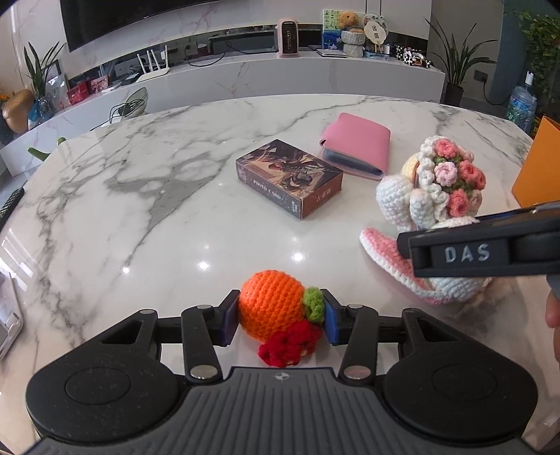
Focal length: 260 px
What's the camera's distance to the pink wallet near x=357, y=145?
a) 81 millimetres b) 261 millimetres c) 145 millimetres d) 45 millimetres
b
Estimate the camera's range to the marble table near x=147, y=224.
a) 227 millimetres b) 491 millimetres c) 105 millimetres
a
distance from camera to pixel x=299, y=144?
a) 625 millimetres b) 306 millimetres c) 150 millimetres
b
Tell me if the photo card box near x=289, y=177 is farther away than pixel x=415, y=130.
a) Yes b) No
b
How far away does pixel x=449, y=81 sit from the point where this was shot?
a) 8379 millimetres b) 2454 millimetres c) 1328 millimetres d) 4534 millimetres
c
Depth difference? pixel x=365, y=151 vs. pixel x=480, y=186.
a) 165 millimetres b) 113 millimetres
b
